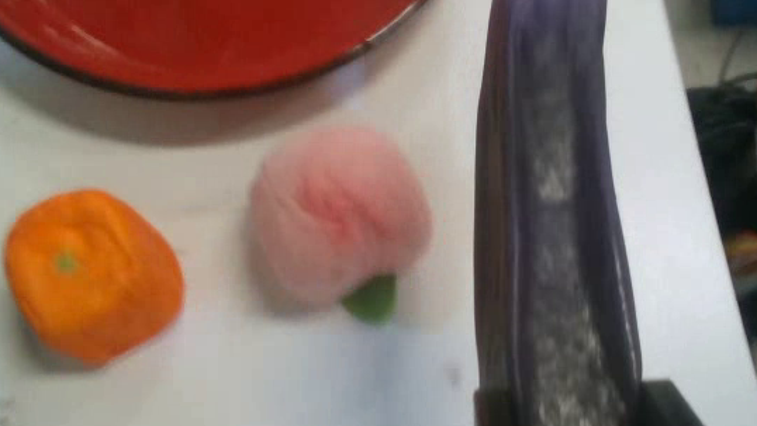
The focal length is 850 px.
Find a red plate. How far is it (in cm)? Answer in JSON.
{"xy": [183, 24], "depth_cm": 38.4}
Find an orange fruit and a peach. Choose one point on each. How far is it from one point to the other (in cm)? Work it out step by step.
Orange fruit: at (92, 273), depth: about 30.6 cm
Peach: at (339, 227), depth: about 30.6 cm
Gap across the image: about 9.0 cm
Depth gap = 30.6 - 30.6 = 0.0 cm
Straight-line distance = sqrt(gap across the image^2 + depth gap^2) = sqrt(9.0^2 + 0.0^2) = 9.0 cm
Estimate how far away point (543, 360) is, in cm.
17.7
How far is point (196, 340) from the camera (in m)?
0.352
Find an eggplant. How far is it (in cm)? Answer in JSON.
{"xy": [548, 263], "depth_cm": 18.4}
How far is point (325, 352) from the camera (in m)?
0.352
